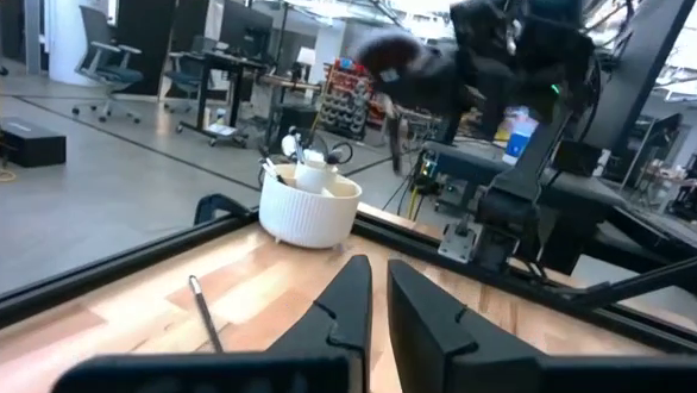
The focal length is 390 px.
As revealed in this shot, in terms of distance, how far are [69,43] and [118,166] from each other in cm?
287.7

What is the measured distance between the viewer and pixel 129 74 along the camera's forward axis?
14.046 ft

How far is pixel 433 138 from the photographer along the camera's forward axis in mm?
985

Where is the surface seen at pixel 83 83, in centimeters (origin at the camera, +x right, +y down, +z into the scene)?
(-345.0, -146.3, 500.8)

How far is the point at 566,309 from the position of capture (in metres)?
0.563

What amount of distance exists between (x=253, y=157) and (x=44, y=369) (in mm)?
4025

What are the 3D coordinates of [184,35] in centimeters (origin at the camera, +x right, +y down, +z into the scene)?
(-224.7, -221.0, 531.2)

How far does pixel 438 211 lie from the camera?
12.477 ft

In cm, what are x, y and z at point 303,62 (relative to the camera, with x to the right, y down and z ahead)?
(-58.3, -174.1, 506.2)

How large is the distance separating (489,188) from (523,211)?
61 millimetres

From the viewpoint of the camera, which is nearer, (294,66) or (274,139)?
(274,139)

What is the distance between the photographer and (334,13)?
4.929m

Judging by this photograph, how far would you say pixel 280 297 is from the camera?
0.435 metres

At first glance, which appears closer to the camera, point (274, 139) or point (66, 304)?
point (66, 304)

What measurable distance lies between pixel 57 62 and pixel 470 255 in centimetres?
603.7

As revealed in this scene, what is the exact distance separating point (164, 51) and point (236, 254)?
18.105ft

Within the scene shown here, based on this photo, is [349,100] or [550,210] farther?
[349,100]

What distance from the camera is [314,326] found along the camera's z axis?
0.217 feet

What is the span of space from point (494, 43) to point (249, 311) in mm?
363

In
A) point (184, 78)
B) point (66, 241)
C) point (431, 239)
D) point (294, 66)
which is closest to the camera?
point (431, 239)

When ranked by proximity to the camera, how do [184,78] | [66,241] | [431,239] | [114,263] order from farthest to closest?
[184,78] → [66,241] → [431,239] → [114,263]

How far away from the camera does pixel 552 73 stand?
401mm

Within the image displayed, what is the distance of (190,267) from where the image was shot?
1.474ft
